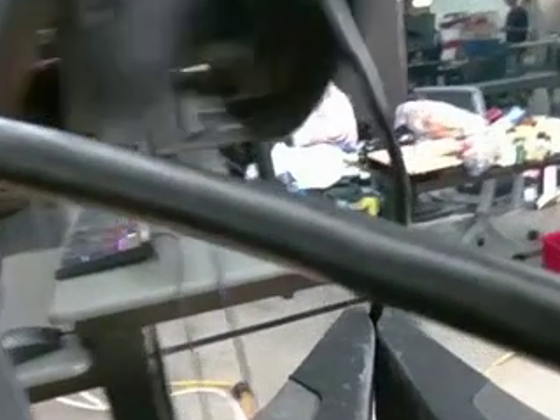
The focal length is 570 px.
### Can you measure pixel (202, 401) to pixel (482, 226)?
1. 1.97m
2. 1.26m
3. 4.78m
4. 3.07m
1

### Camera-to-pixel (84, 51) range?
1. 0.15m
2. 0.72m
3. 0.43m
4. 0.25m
1

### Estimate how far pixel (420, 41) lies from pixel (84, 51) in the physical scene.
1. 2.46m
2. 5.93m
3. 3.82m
3

